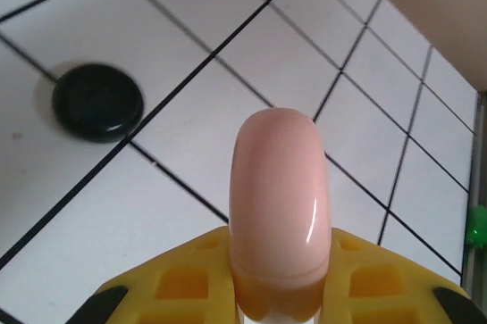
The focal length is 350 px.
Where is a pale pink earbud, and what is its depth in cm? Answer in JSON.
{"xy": [281, 225], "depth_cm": 6.3}
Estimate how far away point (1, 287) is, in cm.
15.8
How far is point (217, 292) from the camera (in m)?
0.062
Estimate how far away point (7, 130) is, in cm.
18.4
